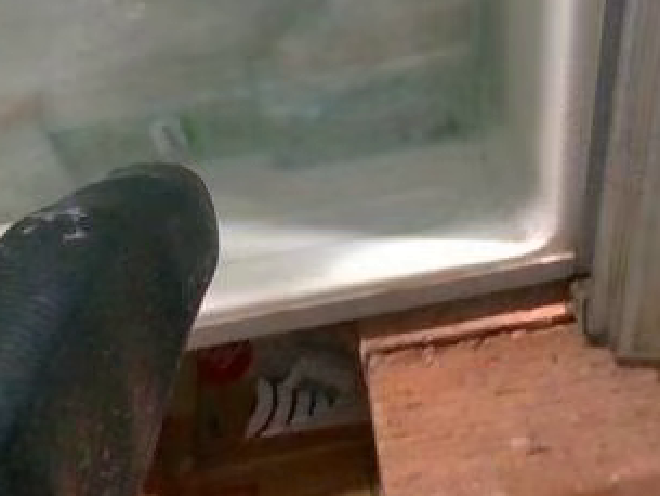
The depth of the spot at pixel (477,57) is 460 mm.
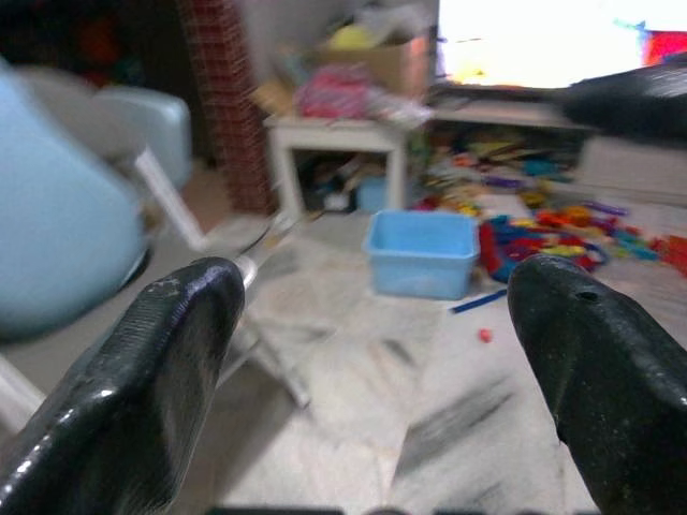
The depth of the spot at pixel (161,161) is 1002 mm.
